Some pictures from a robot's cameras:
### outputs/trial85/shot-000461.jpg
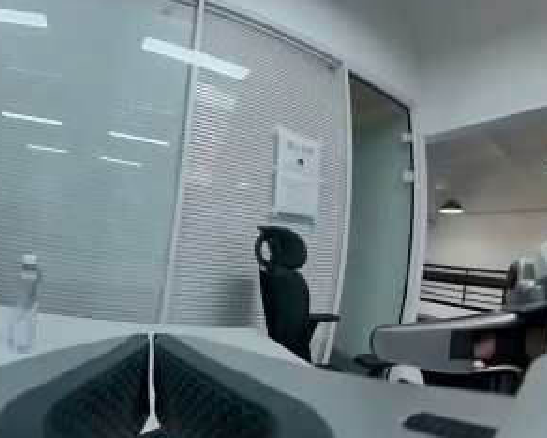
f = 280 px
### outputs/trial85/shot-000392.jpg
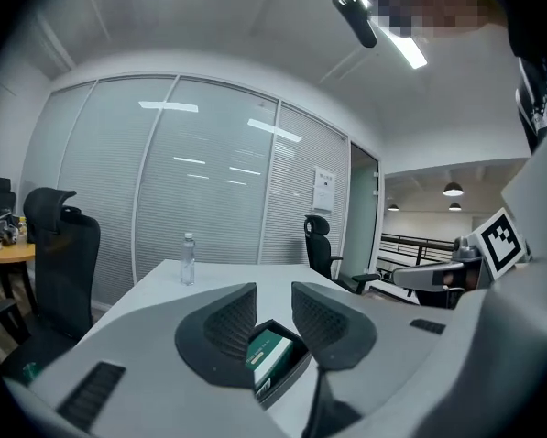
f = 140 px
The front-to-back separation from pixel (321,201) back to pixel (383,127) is 0.54 m.
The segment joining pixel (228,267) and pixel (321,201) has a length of 1.17 m.
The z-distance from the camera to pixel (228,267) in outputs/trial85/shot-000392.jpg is 0.83 m.
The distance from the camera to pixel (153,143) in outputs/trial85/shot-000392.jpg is 0.84 m.
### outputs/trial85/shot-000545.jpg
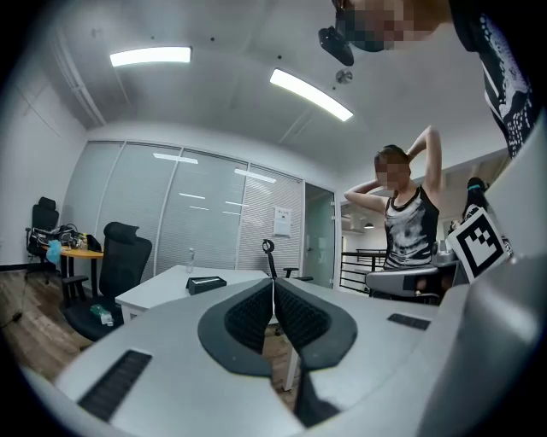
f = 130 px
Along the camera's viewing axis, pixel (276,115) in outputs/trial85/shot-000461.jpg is 1.59 m out.
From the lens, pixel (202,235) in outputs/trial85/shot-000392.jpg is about 1.05 m away.
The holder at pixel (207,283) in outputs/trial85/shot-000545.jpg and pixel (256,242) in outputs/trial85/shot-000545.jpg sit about 1.24 m from each other.
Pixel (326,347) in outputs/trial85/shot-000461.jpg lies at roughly 1.78 m from the camera.
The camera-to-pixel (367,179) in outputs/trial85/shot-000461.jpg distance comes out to 2.50 m.
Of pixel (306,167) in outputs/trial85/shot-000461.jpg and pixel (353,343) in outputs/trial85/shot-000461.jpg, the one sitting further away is pixel (353,343) in outputs/trial85/shot-000461.jpg.
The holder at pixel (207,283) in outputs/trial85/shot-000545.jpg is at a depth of 0.65 m.
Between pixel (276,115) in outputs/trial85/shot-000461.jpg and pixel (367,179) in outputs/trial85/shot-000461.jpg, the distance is 1.21 m.
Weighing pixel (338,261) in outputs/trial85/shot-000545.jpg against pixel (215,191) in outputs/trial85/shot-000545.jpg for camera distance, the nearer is pixel (215,191) in outputs/trial85/shot-000545.jpg.
